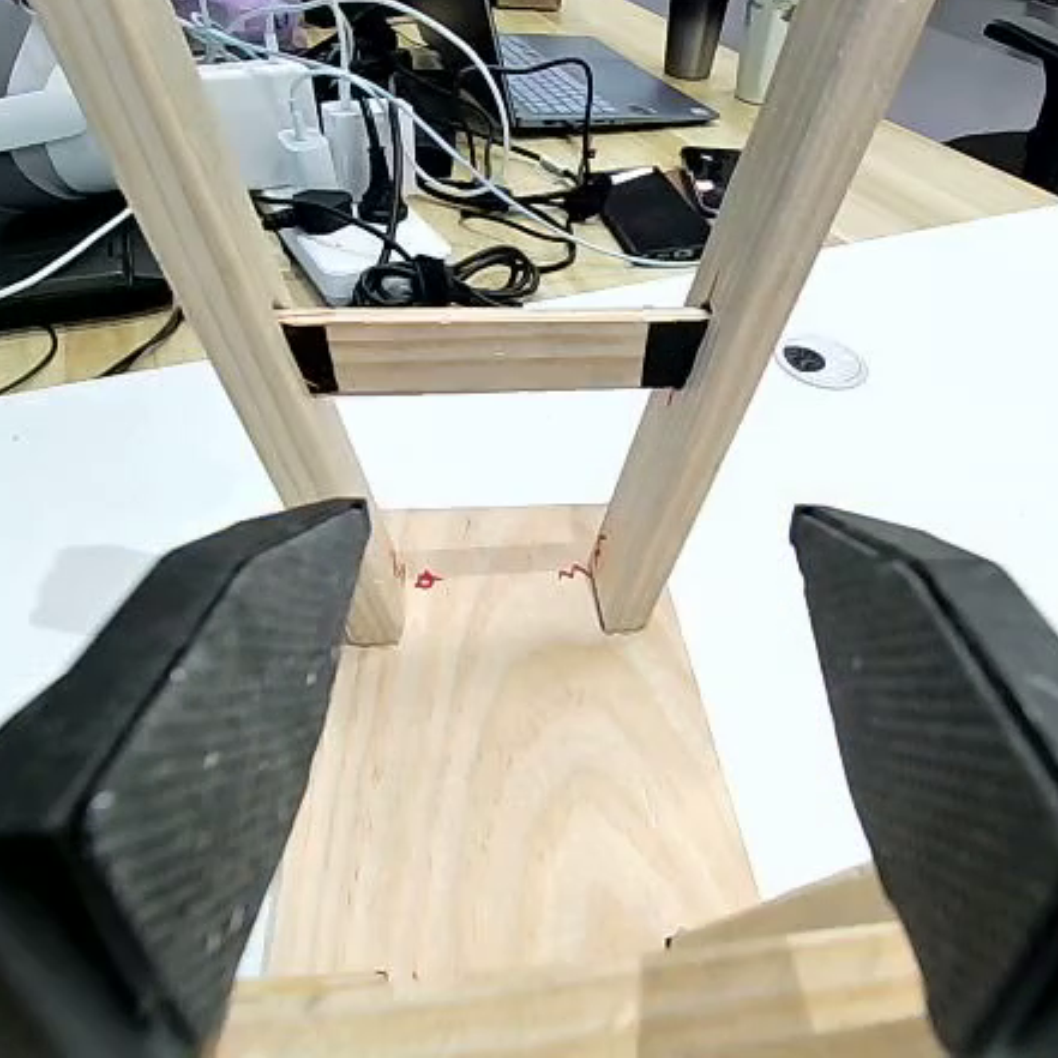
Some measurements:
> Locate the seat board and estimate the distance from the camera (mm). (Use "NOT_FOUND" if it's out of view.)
[502, 797], 249 millimetres
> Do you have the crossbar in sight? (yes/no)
yes
